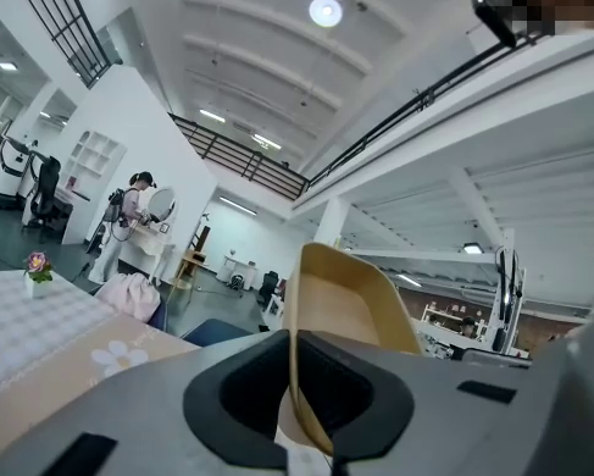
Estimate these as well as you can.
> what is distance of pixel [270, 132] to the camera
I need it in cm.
669.2
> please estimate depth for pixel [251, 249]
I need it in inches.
213.8
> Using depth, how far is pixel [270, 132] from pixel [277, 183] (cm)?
319.7
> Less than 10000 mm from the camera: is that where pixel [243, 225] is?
yes
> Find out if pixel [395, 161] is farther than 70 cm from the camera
yes
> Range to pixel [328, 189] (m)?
3.015
